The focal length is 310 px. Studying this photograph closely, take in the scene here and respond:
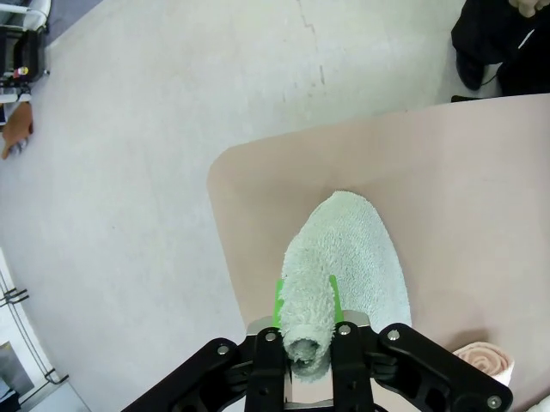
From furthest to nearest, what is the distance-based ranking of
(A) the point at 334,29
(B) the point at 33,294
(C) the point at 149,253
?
(B) the point at 33,294 > (C) the point at 149,253 > (A) the point at 334,29

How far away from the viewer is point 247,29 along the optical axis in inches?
41.50

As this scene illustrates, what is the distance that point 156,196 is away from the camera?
4.374 feet

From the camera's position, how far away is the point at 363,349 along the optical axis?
10.2cm

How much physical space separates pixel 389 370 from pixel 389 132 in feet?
0.721

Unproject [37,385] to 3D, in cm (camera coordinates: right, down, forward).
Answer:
(-208.7, 156.5, 193.6)

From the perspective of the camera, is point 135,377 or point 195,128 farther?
point 135,377

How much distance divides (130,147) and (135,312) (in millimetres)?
910

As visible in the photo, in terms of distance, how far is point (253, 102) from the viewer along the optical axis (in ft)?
3.698

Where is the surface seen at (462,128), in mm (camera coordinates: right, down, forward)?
(184, -80, 248)

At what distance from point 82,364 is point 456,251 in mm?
2546

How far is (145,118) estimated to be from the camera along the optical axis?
4.075ft

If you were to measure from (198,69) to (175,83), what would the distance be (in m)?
0.117

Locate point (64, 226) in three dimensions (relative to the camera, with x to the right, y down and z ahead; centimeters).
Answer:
(-117.6, 7.8, 152.9)

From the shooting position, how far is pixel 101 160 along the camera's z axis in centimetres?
135.2

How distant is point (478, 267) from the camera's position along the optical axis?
281mm

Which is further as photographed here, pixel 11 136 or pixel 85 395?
pixel 85 395

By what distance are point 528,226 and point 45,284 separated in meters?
2.393

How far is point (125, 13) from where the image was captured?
1140 millimetres

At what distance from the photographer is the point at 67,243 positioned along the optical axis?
1.557 meters

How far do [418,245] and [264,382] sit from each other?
9.89 inches

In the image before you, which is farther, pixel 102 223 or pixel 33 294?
pixel 33 294

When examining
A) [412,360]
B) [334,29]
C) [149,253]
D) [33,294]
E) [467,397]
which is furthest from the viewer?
[33,294]
